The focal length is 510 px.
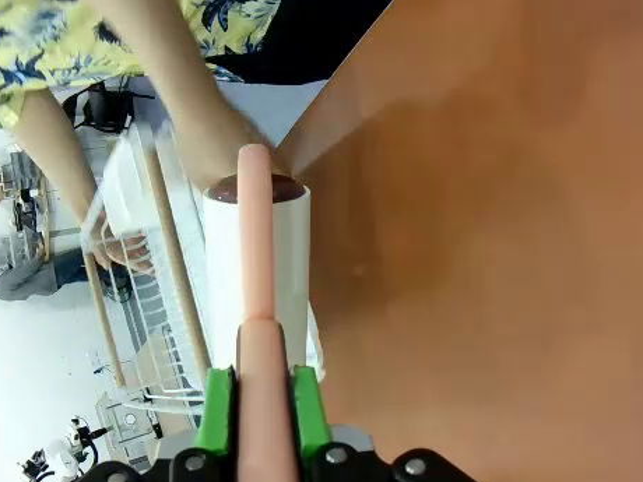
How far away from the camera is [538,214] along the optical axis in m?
0.398

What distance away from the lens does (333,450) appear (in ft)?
0.358

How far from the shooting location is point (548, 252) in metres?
0.396

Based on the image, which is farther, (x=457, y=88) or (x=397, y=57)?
(x=397, y=57)

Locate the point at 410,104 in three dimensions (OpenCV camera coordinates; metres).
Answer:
(0.091, -0.139, 0.497)

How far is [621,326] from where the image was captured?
34.5 centimetres

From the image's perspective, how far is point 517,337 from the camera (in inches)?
16.95

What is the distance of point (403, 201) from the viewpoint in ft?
1.736

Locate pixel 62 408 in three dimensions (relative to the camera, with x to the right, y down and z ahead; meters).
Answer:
(-2.717, 1.753, 4.628)

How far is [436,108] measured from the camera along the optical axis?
0.470 metres

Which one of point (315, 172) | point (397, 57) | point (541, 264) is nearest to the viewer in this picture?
point (541, 264)

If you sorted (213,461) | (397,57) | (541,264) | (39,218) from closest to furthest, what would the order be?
1. (213,461)
2. (541,264)
3. (397,57)
4. (39,218)

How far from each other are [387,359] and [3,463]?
5232mm

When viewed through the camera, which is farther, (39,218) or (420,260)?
(39,218)

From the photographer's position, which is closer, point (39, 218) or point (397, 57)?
point (397, 57)

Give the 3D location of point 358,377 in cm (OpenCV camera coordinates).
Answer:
(4.9, 17.5, 63.3)

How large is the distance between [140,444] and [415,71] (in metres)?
2.258

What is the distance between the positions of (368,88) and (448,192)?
0.154 meters

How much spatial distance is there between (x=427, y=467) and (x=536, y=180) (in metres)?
0.347

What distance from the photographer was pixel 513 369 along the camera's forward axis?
436 millimetres

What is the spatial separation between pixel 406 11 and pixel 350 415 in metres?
0.507

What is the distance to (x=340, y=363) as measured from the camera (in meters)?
0.663

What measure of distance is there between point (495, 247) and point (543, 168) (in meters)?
0.088
